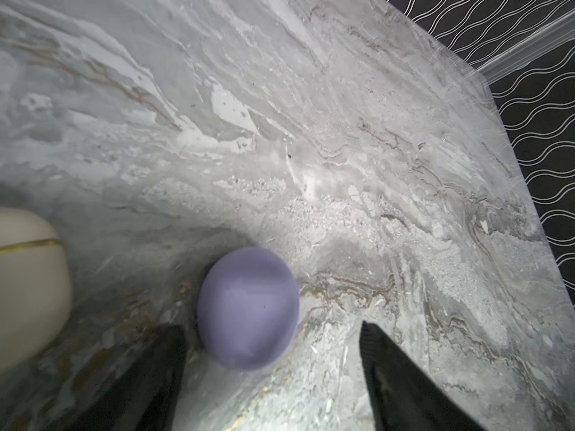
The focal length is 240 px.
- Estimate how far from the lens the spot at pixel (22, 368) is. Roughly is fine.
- approx. 8 cm
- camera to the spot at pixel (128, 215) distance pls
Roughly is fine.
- approx. 10 cm
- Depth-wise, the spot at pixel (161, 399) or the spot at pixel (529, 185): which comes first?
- the spot at pixel (161, 399)
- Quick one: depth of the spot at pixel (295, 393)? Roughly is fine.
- approx. 13 cm
